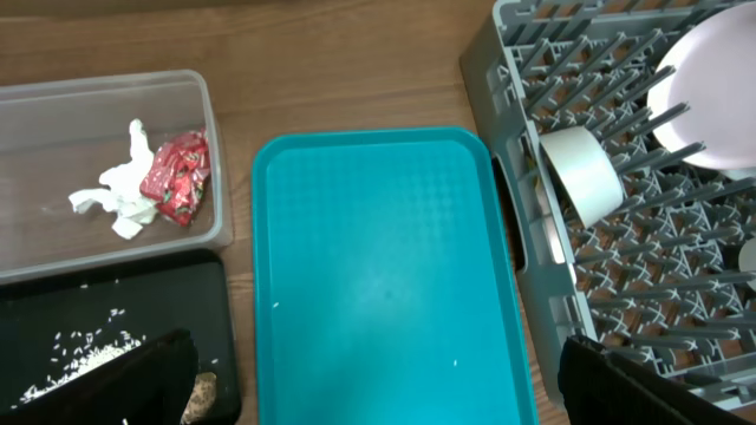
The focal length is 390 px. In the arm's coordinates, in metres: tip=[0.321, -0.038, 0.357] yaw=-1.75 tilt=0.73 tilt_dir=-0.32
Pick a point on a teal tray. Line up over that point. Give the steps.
Teal tray: pixel (392, 342)
Spot straight below the gripper: (338, 324)
Offset right in the image ≈ 0.064 m
Offset up in the image ≈ -0.020 m
Image right, in the arm's axes = (cos(yaw), sin(yaw)) = (cos(-1.75), sin(-1.75)) = (-0.178, -0.984)
Image up, in the arm's axes = (-sin(yaw), cos(yaw)) = (0.984, -0.178)
Move = offset right · image right + offset up · image up = 0.064 · (-0.178, -0.984) + (-0.020) · (0.984, -0.178) = (-0.031, -0.059) m
Target = tip + move = (0.321, -0.038) + (-0.031, -0.059) = (0.290, -0.097) m
Distance to move = √((-0.031)² + (-0.059)²) = 0.067 m
Lined up already (within 0.02 m)? 0.067 ≥ 0.02, so no
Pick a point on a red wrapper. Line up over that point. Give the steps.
Red wrapper: pixel (171, 184)
Spot straight below the gripper: (338, 324)
Offset right in the image ≈ -0.181 m
Offset up in the image ≈ 0.140 m
Image right, in the arm's axes = (cos(yaw), sin(yaw)) = (cos(-1.75), sin(-1.75)) = (-0.178, -0.984)
Image up, in the arm's axes = (-sin(yaw), cos(yaw)) = (0.984, -0.178)
Move = offset right · image right + offset up · image up = -0.181 · (-0.178, -0.984) + 0.140 · (0.984, -0.178) = (0.170, 0.153) m
Target = tip + move = (0.321, -0.038) + (0.170, 0.153) = (0.491, 0.115) m
Distance to move = √(0.170² + 0.153²) = 0.229 m
Lined up already (within 0.02 m)? 0.229 ≥ 0.02, so no
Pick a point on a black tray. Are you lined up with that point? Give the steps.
Black tray: pixel (169, 293)
Spot straight below the gripper: (338, 324)
Offset right in the image ≈ -0.191 m
Offset up in the image ≈ 0.032 m
Image right, in the arm's axes = (cos(yaw), sin(yaw)) = (cos(-1.75), sin(-1.75)) = (-0.178, -0.984)
Image up, in the arm's axes = (-sin(yaw), cos(yaw)) = (0.984, -0.178)
Move = offset right · image right + offset up · image up = -0.191 · (-0.178, -0.984) + 0.032 · (0.984, -0.178) = (0.065, 0.182) m
Target = tip + move = (0.321, -0.038) + (0.065, 0.182) = (0.386, 0.144) m
Distance to move = √(0.065² + 0.182²) = 0.193 m
Lined up (within 0.02 m)? 0.193 ≥ 0.02, so no
